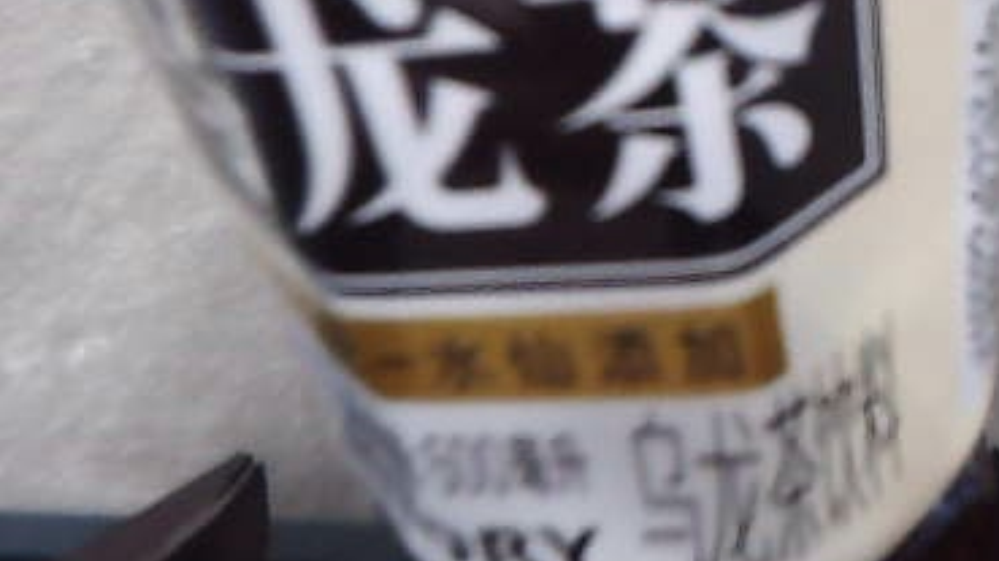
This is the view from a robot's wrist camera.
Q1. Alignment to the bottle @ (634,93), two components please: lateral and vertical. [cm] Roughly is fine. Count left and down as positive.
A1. (0, -5)

